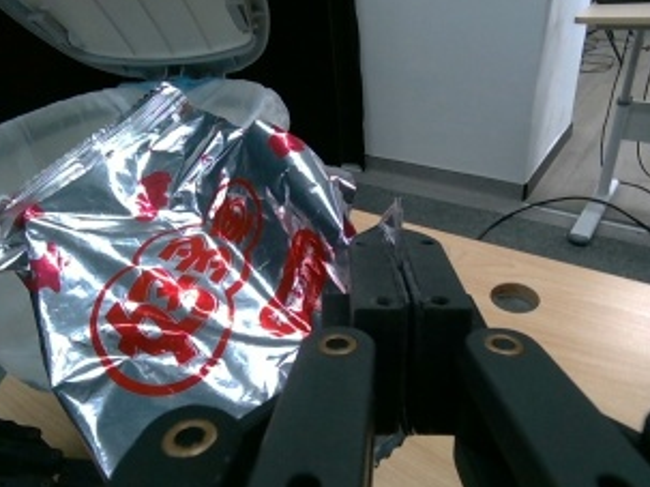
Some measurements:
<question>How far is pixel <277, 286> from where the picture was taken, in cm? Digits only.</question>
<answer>12.3</answer>
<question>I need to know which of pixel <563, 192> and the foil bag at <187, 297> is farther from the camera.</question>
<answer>pixel <563, 192></answer>
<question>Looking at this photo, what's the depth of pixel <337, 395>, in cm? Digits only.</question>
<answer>6.0</answer>
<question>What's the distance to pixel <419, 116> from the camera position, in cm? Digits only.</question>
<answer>189.9</answer>
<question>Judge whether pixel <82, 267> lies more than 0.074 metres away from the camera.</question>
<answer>yes</answer>
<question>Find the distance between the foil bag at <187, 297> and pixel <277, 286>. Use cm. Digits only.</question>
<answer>2.2</answer>
